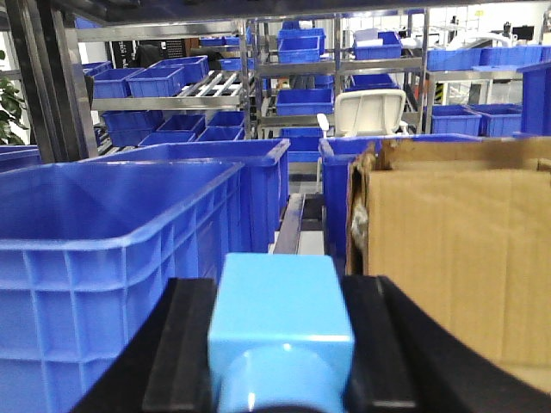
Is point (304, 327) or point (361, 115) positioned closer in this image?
point (304, 327)

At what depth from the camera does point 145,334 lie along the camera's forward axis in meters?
0.09

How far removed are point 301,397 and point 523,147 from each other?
63.8 centimetres

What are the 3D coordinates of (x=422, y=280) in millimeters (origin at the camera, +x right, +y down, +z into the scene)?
(123, 71, 354)

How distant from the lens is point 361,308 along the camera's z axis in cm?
10.0

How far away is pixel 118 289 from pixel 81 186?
0.47 metres

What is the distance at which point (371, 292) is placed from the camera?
0.350 ft

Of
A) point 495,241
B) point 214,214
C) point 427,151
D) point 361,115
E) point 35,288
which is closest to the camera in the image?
point 35,288

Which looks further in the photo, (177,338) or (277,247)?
(277,247)

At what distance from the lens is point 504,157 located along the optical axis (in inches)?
23.67

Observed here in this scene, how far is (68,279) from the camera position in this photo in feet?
0.87

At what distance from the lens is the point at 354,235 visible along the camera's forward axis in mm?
370

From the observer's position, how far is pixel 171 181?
67.1 centimetres

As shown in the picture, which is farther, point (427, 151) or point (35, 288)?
point (427, 151)

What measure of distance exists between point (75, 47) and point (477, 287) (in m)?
0.90

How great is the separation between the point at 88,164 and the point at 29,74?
0.37 metres

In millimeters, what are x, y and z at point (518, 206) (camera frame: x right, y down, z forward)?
(190, 9, 332)

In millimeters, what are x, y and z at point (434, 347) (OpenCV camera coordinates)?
(31, 30, 84)

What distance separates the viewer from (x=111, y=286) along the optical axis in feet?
0.88

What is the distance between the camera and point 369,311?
99 millimetres

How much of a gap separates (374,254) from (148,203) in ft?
1.42

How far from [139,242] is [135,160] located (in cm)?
72.7

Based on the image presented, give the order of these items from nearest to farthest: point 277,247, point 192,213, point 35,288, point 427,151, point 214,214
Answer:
1. point 35,288
2. point 192,213
3. point 214,214
4. point 427,151
5. point 277,247
